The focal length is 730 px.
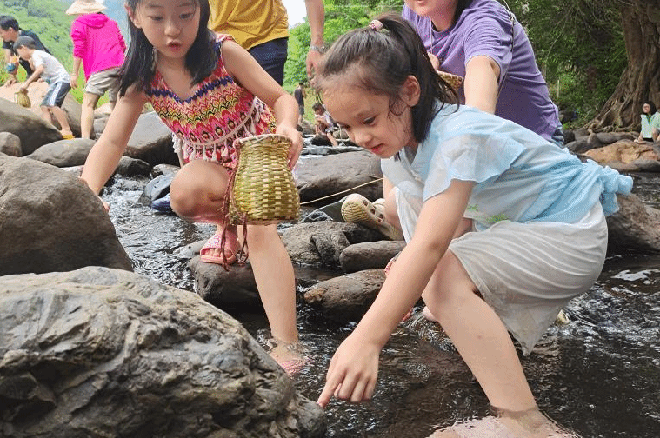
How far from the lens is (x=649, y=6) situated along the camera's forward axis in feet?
43.3

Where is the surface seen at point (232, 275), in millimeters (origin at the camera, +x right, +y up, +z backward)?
(-410, -236, -3061)

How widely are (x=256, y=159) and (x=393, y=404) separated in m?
0.86

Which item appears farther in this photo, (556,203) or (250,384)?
(556,203)

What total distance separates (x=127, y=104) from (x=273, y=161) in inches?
38.2

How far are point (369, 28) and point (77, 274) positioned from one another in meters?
1.01

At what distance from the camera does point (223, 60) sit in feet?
9.58

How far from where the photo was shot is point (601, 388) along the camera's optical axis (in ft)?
6.91

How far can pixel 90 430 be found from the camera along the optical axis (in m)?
1.38

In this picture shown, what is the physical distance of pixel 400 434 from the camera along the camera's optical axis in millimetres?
1821

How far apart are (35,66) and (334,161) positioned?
671cm

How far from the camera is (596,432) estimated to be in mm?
1811

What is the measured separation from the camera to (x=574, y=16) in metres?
17.7

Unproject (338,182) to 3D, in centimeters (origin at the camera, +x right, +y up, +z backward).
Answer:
(7, 29, -576)

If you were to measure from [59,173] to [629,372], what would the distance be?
2360 millimetres

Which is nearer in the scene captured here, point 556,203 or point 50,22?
point 556,203

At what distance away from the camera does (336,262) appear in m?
3.83

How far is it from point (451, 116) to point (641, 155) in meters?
9.39

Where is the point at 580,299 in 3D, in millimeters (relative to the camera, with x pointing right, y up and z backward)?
(1016, -326, -2947)

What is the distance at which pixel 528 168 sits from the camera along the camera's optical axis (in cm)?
207

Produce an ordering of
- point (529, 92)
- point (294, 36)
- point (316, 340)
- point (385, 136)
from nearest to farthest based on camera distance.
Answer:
point (385, 136) < point (316, 340) < point (529, 92) < point (294, 36)

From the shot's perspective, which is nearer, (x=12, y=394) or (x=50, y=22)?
(x=12, y=394)

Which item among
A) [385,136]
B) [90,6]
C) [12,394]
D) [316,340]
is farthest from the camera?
[90,6]
